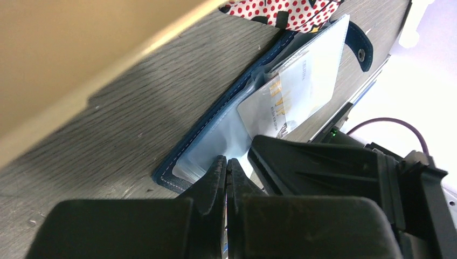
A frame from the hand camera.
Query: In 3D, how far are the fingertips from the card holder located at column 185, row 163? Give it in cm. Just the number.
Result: 3.2
